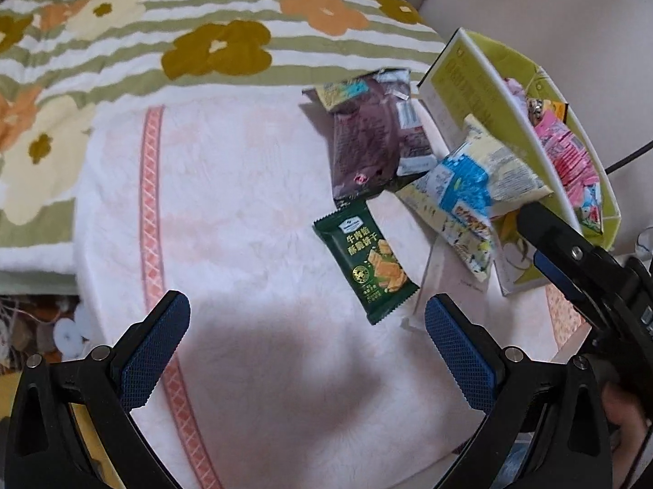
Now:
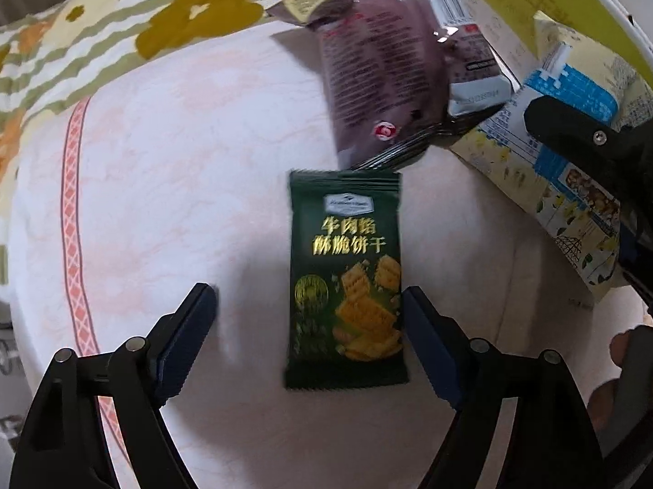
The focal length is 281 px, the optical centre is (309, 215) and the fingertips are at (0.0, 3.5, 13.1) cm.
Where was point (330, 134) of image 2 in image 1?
[329, 176]
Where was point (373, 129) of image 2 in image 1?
[354, 177]
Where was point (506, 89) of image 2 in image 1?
[432, 163]
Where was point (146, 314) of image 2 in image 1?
[215, 263]
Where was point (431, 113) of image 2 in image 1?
[386, 172]
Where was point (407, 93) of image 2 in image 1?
[375, 161]
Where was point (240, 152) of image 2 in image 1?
[279, 176]
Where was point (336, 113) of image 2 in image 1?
[337, 166]
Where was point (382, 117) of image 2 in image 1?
[360, 171]
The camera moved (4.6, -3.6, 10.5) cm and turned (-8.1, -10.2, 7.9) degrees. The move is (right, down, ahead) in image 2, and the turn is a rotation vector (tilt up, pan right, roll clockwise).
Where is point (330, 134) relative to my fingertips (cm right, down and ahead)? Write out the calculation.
Same point in image 1: (329, 176)
Lens distortion: small
With the camera's turn undone = (329, 176) rotated by (8.1, 10.2, -7.9) degrees = (373, 127)
Parallax in x = 373 - 330 = 43 px
Pixels from centre = 373 - 309 = 64 px
Depth = (focal length * move right - pixels from centre * move ahead) / parallax = (281 * 4.6 - 64 * 10.5) / 43 = (1292.6 - 672) / 43 = 620.6 / 43 = 14.4 cm
Right of the camera: about 1.1 cm
Down from the camera: about -4.3 cm
Offset = (right, down, depth) - fingertips = (1.1, -4.3, 14.4) - (0.0, 3.5, 13.1) = (1.1, -7.8, 1.3) cm
Between the fingers? no
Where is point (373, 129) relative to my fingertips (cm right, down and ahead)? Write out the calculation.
Same point in image 1: (354, 177)
Lens distortion: too large to triangulate
Estimated depth: about 12.7 cm
Right of the camera: about 3.0 cm
Down from the camera: about -4.1 cm
Offset = (right, down, depth) - fingertips = (3.0, -4.1, 12.7) - (0.0, 3.5, 13.1) = (3.0, -7.6, -0.4) cm
Between the fingers? no
